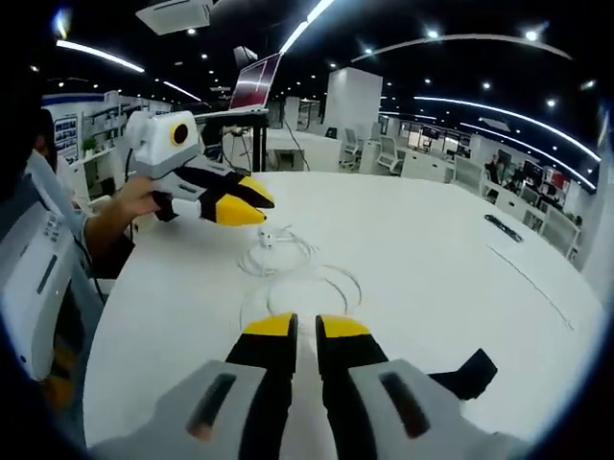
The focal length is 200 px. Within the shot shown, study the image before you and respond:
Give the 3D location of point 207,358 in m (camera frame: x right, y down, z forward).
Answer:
(-0.069, 0.092, 0.107)

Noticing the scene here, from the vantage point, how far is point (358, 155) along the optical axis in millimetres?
4082

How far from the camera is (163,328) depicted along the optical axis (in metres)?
0.118

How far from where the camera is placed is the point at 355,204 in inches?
15.17

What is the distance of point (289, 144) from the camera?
1943 millimetres

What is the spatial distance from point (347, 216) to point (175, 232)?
27.2 cm

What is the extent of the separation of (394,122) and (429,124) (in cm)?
119.6

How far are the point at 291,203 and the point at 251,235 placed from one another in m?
0.124

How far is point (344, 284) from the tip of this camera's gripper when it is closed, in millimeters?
70

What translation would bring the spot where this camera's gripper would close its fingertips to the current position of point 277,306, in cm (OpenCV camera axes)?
(-3.5, 1.1, 3.4)

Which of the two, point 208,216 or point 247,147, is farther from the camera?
point 247,147

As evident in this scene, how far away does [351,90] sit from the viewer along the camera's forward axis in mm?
3868

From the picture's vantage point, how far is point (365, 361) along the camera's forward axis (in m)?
0.063

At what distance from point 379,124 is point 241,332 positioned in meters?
4.220

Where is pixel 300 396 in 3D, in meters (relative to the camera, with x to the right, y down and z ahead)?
(-0.003, 0.105, 0.094)

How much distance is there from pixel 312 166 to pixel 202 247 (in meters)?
2.002

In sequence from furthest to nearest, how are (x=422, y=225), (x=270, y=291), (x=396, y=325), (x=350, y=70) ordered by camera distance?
(x=350, y=70) → (x=422, y=225) → (x=270, y=291) → (x=396, y=325)

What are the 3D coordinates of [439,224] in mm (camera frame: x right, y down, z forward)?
(271, -7, 347)

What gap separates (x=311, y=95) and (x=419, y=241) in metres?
6.019

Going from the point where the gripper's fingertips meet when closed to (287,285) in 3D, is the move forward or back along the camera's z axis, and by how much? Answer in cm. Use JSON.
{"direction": "forward", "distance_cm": 5.7}

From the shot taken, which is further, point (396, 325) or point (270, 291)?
point (270, 291)

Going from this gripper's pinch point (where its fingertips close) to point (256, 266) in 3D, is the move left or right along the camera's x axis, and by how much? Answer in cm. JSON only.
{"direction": "left", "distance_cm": 6.3}

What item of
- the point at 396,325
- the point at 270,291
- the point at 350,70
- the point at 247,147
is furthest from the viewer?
the point at 350,70

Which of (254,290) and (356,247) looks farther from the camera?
(356,247)

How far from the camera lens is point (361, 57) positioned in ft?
10.585

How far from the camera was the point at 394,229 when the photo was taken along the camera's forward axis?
309 mm

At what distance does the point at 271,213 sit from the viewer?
1.045 ft
